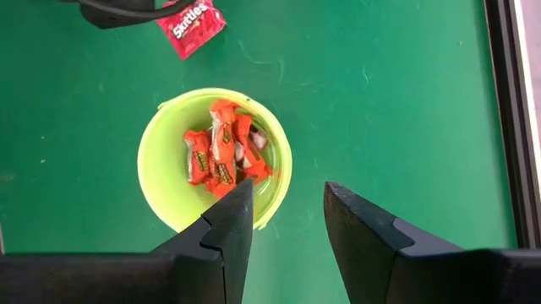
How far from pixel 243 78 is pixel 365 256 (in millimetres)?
335

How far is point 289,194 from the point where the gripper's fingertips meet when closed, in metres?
0.268

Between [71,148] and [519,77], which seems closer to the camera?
[519,77]

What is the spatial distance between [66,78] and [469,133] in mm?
563

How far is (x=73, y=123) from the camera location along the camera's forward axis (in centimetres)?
39.4

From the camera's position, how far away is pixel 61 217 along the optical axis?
1.302 ft

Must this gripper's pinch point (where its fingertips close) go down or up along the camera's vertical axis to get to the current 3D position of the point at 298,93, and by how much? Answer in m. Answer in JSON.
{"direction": "up", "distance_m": 0.096}

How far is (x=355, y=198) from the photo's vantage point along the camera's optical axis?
89mm

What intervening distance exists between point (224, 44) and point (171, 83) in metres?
0.092

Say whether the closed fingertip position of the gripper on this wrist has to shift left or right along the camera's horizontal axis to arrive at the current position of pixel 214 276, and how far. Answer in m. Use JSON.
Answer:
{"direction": "left", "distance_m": 0.021}

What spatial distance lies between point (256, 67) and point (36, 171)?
0.355 m

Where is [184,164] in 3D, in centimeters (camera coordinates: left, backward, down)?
(10.6, -35.0, 1.7)

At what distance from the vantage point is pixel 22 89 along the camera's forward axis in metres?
0.400

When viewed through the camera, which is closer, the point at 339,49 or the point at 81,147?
the point at 339,49

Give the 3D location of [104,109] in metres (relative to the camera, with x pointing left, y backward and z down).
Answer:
(0.235, -0.391, -0.060)

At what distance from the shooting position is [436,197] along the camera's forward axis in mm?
359

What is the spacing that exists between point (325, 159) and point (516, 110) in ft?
0.799

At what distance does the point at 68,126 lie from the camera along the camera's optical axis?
1.296 feet

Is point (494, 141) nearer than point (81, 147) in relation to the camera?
Yes

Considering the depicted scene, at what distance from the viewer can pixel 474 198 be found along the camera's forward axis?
0.356 meters

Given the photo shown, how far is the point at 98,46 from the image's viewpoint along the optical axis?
391mm

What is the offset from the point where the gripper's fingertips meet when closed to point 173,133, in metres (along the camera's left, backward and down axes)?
(0.117, -0.199, -0.039)

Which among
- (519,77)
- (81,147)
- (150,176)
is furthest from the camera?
(81,147)

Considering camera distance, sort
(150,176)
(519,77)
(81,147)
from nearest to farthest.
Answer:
(150,176) < (519,77) < (81,147)

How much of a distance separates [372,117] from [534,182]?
20.9 cm

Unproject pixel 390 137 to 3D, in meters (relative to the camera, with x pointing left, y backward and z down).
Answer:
(-0.161, -0.363, -0.018)

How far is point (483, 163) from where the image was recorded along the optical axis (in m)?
0.354
